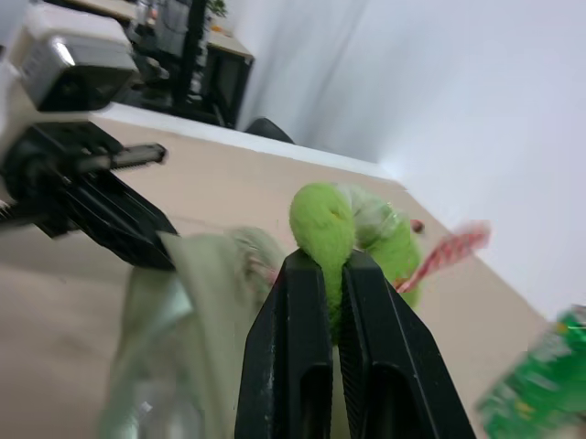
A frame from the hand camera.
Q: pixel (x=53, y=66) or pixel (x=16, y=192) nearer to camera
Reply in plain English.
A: The nearer to the camera, of pixel (x=53, y=66) and pixel (x=16, y=192), is pixel (x=53, y=66).
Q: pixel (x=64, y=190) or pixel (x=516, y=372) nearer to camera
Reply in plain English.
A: The nearer to the camera, of pixel (x=64, y=190) and pixel (x=516, y=372), is pixel (x=64, y=190).
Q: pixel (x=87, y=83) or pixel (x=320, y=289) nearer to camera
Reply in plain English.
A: The nearer to the camera, of pixel (x=87, y=83) and pixel (x=320, y=289), is pixel (x=320, y=289).
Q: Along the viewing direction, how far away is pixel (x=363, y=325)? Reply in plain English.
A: Relative to the camera, pixel (x=363, y=325) sits at a depth of 6.6 cm.
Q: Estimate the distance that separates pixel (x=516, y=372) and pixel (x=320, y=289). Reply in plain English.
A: The Euclidean distance from pixel (x=516, y=372) to pixel (x=320, y=289) measures 32.4 cm.
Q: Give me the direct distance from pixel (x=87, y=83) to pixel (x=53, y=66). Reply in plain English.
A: Measured in 3D, the distance from pixel (x=87, y=83) to pixel (x=53, y=66) is 1.6 cm.
